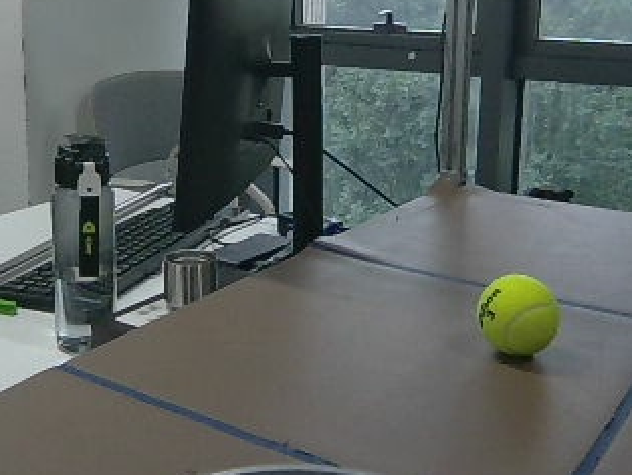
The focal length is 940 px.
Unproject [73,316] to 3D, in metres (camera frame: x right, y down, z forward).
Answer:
(-0.268, 0.087, 1.037)

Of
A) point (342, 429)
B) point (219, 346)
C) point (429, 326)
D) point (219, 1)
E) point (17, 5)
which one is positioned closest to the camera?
point (342, 429)

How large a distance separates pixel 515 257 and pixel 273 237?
0.446m

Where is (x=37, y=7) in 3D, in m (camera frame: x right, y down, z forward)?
(-0.705, -0.581, 2.302)

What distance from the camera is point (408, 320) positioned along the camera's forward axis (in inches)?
35.01

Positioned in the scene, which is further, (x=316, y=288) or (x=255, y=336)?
(x=316, y=288)

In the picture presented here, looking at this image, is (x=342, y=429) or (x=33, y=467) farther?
(x=342, y=429)

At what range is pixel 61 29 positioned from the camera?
7.810 feet

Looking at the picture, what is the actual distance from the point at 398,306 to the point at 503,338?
5.68 inches

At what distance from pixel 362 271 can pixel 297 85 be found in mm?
310

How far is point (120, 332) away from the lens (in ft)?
3.081

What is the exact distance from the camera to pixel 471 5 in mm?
1329

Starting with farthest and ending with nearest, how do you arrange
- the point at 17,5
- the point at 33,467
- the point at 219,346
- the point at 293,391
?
the point at 17,5 → the point at 219,346 → the point at 293,391 → the point at 33,467

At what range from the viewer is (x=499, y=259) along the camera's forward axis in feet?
3.531

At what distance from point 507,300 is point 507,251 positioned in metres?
0.323

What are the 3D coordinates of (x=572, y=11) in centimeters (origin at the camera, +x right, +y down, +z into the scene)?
(72.8, -64.4, 267.5)

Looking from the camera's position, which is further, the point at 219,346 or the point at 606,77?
the point at 606,77

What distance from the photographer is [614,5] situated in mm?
2617

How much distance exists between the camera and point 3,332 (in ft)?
3.586

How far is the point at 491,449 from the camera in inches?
26.20

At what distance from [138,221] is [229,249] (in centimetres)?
22.9

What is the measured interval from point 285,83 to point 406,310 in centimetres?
52.4

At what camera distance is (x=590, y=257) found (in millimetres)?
1095
